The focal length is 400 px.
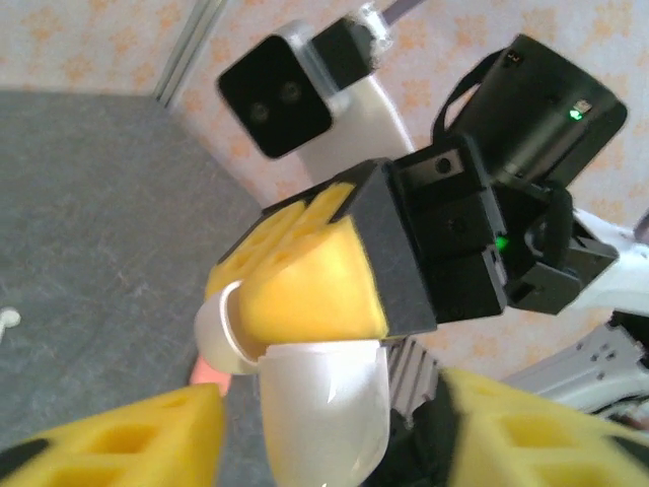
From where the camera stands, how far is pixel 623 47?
22.26 inches

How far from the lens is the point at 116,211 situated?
1.799ft

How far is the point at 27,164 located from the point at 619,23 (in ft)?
2.71

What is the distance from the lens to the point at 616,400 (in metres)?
0.38

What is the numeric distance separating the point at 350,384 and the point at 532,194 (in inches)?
6.51

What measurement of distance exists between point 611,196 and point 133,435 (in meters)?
0.76

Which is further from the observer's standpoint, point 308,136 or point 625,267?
point 625,267

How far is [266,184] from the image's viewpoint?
33.25 inches

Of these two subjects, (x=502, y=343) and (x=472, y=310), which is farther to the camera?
(x=502, y=343)

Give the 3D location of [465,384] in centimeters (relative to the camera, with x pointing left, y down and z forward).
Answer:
(-3.0, 2.9, 8.2)

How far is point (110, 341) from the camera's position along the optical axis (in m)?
0.42

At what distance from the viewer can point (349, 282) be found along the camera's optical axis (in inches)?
4.13

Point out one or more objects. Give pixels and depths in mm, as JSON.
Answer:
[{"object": "white case", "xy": [325, 407], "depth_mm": 90}]

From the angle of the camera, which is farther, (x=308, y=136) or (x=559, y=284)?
(x=559, y=284)

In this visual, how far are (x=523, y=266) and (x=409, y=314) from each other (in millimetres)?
131

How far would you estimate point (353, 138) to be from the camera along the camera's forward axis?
16.7cm

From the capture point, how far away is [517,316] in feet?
2.41

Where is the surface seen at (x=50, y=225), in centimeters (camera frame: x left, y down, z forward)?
(31.9, -2.2, 46.8)
